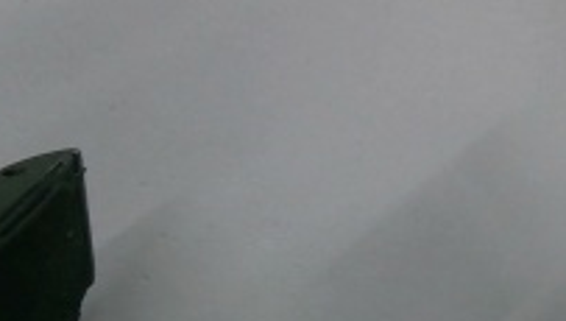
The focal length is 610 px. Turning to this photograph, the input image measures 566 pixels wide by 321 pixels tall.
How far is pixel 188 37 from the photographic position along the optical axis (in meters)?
0.133

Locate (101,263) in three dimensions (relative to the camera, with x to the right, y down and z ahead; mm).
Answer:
(-33, 19, 110)

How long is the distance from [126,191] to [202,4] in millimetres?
48

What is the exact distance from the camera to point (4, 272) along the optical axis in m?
0.068

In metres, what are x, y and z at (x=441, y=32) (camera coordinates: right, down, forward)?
(0.037, -0.030, 0.138)

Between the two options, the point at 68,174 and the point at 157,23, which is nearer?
the point at 68,174

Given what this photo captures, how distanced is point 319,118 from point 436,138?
0.025 metres

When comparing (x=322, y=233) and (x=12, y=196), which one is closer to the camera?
(x=12, y=196)

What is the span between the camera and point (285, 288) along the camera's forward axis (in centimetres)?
11.1

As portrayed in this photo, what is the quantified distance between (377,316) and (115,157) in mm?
58

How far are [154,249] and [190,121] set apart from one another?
27mm

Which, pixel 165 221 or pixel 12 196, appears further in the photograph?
pixel 165 221

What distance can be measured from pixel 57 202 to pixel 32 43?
0.210 ft

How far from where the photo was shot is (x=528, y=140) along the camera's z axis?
0.416ft

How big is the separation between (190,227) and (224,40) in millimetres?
43

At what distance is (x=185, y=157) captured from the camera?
12.0cm

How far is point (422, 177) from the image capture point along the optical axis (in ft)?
0.399

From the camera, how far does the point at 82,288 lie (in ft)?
0.293

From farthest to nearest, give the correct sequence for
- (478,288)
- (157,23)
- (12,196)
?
(157,23), (478,288), (12,196)

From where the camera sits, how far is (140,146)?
0.396ft

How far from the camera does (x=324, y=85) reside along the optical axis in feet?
0.425

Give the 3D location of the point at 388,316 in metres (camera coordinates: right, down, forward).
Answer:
(0.019, 0.028, 0.109)

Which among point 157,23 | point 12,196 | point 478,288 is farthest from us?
point 157,23
